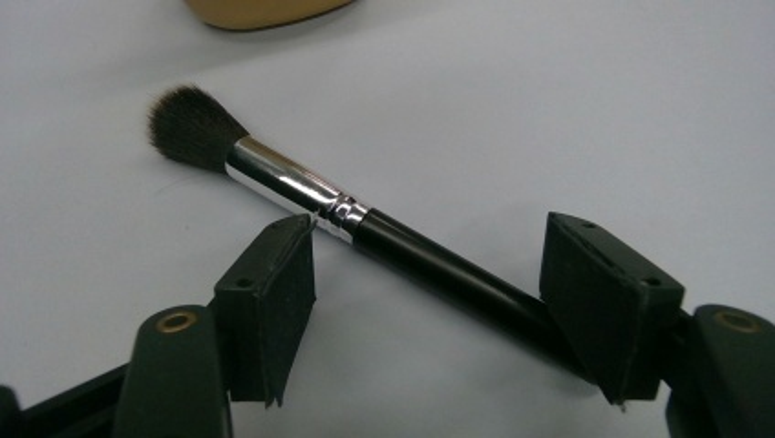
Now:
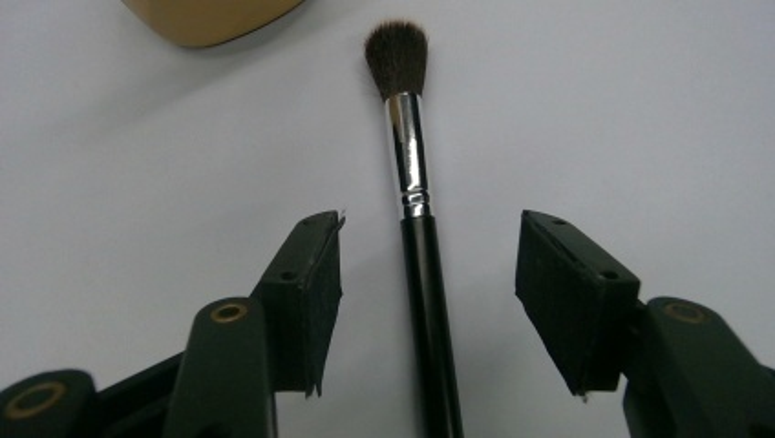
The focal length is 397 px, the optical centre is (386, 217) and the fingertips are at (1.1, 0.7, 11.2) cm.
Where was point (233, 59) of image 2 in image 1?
[258, 46]
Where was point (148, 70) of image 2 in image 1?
[169, 43]
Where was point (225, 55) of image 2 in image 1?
[252, 42]
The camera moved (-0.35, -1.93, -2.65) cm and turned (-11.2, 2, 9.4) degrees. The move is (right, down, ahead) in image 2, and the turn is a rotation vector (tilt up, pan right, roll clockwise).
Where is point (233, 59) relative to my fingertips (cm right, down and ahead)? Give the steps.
Match in image 1: (258, 46)
Lens distortion: small
Without the rotation = (258, 46) rotated by (11.2, -2, -9.4) degrees = (191, -30)
Disparity in y = -30 - 59 = -89 px
Pixels from centre = -30 - 217 = -247 px
Depth = (focal length * move down - pixels from centre * move ahead) / disparity = (397 * (-1.93) - (-247) * (-2.65)) / (-89) = (-766.21 - 654.55) / (-89) = -1420.76 / (-89) = 16.0 cm
Right of the camera = (x - centre x) * depth / focal length = (233 - 386) * 16.0 / 397 = -6.2 cm
Down from the camera = (y - centre y) * depth / focal length = (59 - 217) * 16.0 / 397 = -6.4 cm
From the fingertips = (right, down, depth) - fingertips = (-6.2, -6.4, 16.0) - (1.1, 0.7, 11.2) = (-7.3, -7.1, 4.8) cm
Would closing now pinch that exact spot? no
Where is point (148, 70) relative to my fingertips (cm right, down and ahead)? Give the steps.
Match in image 1: (169, 43)
Lens distortion: small
Without the rotation = (169, 43) rotated by (11.2, -2, -9.4) degrees = (90, -18)
Disparity in y = -18 - 70 = -88 px
Pixels from centre = -18 - 217 = -235 px
Depth = (focal length * move down - pixels from centre * move ahead) / disparity = (397 * (-1.93) - (-235) * (-2.65)) / (-88) = (-766.21 - 622.75) / (-88) = -1388.96 / (-88) = 15.8 cm
Right of the camera = (x - centre x) * depth / focal length = (148 - 386) * 15.8 / 397 = -9.5 cm
Down from the camera = (y - centre y) * depth / focal length = (70 - 217) * 15.8 / 397 = -5.9 cm
From the fingertips = (right, down, depth) - fingertips = (-9.5, -5.9, 15.8) - (1.1, 0.7, 11.2) = (-10.6, -6.6, 4.6) cm
Would closing now pinch that exact spot? no
